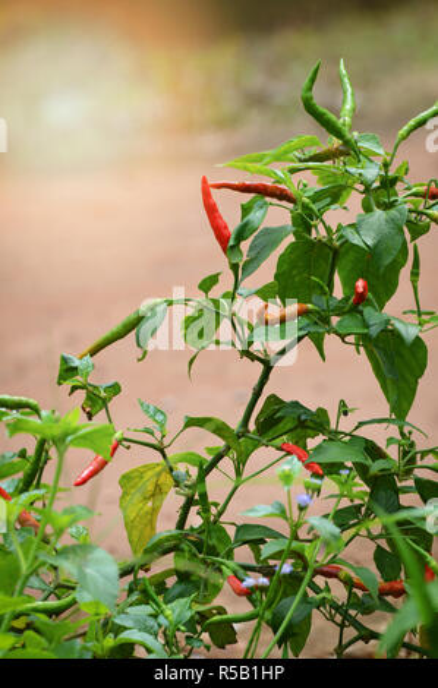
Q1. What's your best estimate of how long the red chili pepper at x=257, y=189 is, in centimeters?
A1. About 5.0 cm

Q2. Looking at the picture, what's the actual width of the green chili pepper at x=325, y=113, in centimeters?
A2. About 0.9 cm

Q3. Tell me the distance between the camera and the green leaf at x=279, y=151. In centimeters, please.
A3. About 72.9 cm

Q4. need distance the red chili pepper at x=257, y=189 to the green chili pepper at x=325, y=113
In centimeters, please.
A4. About 7.3 cm

